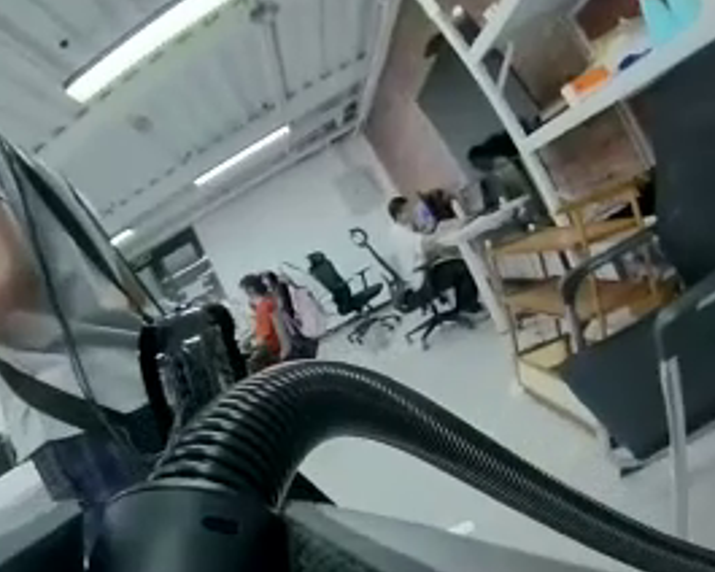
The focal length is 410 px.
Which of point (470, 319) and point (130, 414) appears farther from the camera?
point (470, 319)

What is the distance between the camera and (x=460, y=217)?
3970 mm

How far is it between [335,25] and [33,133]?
9.681 feet

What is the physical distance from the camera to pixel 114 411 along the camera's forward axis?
418 millimetres

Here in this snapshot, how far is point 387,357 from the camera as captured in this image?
391.6 cm

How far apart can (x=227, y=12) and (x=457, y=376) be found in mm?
2957

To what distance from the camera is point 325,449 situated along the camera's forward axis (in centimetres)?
242.7

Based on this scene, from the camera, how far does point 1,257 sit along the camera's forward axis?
1.078 feet

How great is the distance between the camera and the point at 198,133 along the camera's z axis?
410.0cm

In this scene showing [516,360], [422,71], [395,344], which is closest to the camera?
[516,360]

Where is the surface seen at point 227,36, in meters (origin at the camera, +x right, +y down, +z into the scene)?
(-0.868, -1.999, 2.876)

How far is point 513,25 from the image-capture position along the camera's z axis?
5.069ft

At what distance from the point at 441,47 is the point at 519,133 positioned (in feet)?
3.153

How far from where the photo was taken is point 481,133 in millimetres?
2735

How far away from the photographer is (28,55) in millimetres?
1679

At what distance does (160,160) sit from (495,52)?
143.23 inches

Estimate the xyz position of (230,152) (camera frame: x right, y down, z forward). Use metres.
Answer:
(-1.440, -1.650, 4.700)

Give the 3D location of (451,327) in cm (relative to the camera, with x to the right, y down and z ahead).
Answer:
(86.1, 37.0, 393.2)

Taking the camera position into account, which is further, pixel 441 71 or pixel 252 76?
pixel 252 76

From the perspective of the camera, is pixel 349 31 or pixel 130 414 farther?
pixel 349 31

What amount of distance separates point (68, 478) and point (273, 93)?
180.49 inches

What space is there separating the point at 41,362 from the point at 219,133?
4607mm

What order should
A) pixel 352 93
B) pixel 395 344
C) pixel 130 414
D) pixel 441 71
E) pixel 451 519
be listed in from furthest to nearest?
pixel 352 93 > pixel 395 344 > pixel 441 71 > pixel 451 519 > pixel 130 414
